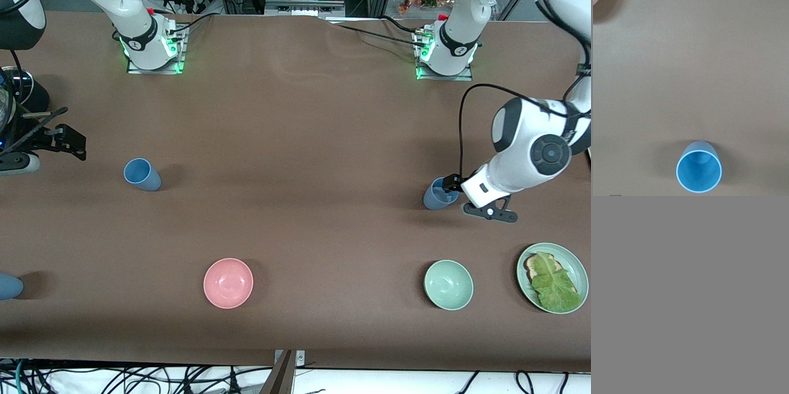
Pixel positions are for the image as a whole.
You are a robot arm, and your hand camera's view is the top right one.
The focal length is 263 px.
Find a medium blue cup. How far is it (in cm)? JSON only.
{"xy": [699, 169], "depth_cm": 52.5}
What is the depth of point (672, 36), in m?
0.515
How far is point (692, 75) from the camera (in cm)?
52.7
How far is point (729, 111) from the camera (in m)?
0.540
